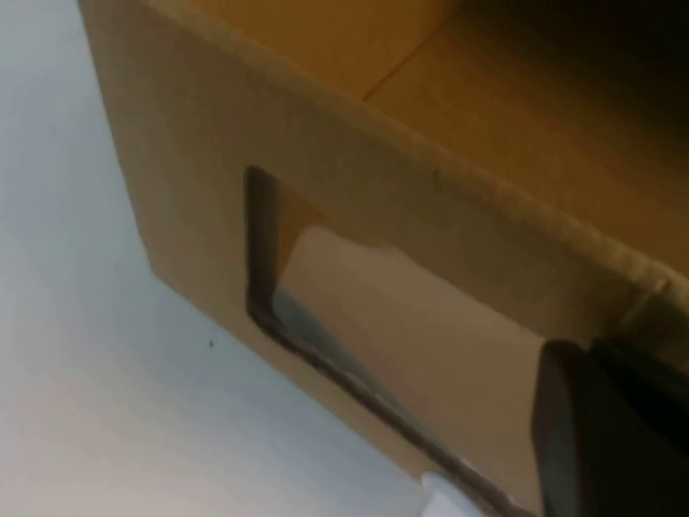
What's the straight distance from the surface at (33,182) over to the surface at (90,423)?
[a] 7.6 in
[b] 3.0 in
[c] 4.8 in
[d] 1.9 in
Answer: a
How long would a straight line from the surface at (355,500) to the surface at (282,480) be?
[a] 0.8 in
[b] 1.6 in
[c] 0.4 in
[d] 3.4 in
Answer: b
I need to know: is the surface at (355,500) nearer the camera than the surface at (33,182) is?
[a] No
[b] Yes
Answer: b
